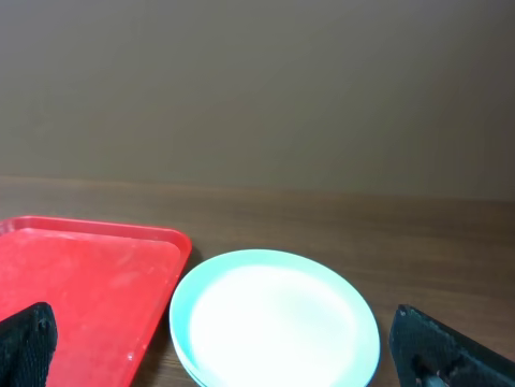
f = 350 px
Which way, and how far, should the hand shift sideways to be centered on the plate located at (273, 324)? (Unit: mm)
right by 46
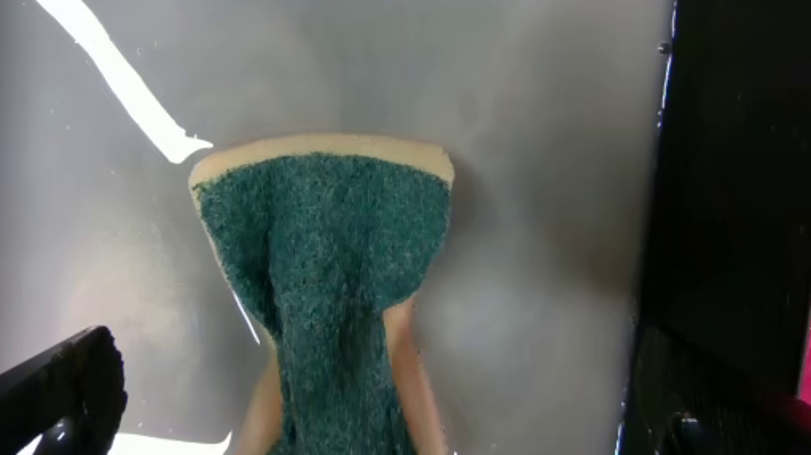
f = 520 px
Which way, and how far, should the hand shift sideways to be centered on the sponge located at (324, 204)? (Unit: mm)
left by 10
